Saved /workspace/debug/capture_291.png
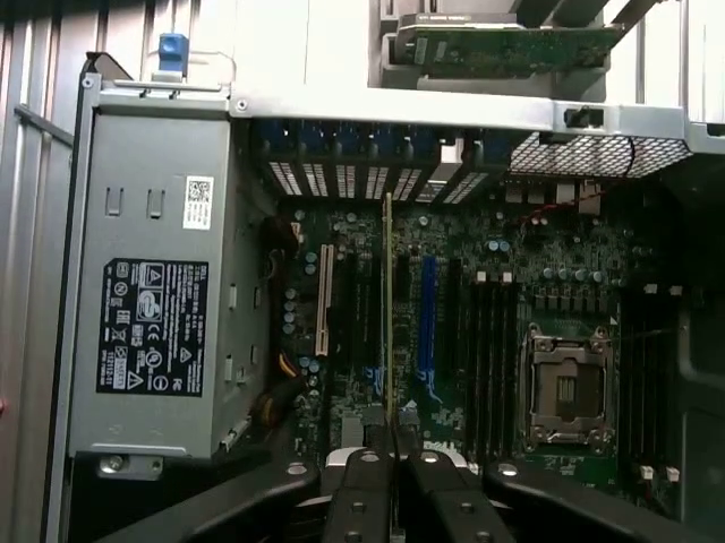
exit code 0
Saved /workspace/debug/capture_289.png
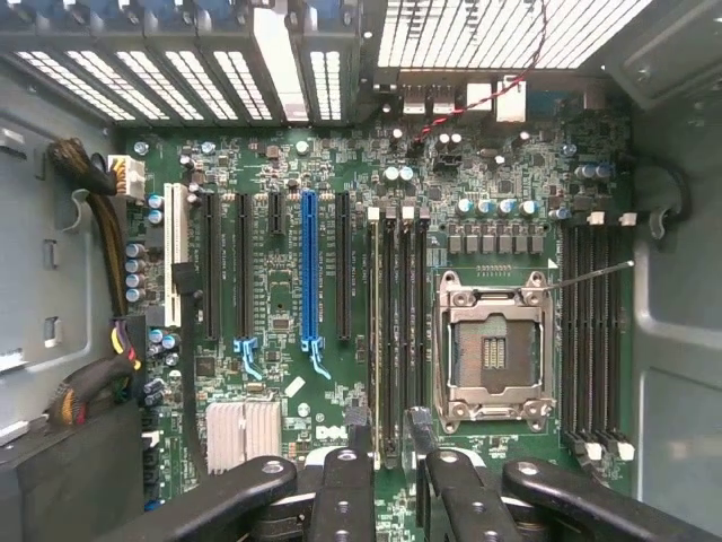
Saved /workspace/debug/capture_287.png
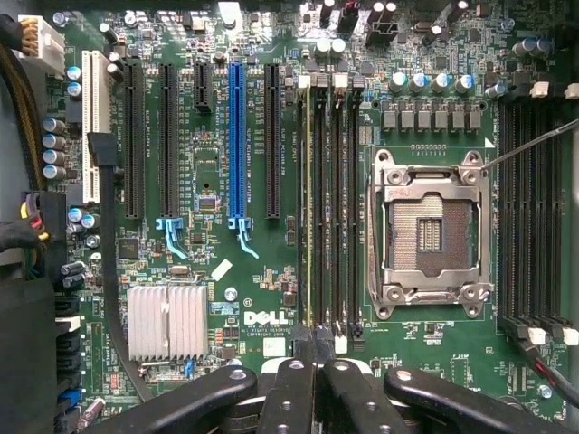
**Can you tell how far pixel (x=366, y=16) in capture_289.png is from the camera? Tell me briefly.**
Looks like 194 mm.

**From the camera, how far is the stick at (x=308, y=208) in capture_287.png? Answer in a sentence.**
The camera is 213 mm from the stick at (x=308, y=208) in capture_287.png.

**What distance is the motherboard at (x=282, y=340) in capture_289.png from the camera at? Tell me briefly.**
Roughly 282 mm.

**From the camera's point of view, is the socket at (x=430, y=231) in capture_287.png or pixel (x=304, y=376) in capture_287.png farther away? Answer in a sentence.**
The farther one is the socket at (x=430, y=231) in capture_287.png.

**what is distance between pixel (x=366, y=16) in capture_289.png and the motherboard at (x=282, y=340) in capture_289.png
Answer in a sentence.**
They're about 185 mm apart.

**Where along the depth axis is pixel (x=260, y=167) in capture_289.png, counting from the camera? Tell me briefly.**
280 mm from the camera.

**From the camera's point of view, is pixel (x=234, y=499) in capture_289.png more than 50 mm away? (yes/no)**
yes

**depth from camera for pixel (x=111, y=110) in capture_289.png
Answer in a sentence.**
It's roughly 248 mm from the lens.

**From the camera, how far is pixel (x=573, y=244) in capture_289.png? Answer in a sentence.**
The depth is 282 mm.

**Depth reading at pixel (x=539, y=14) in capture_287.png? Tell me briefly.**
Maybe 220 mm.

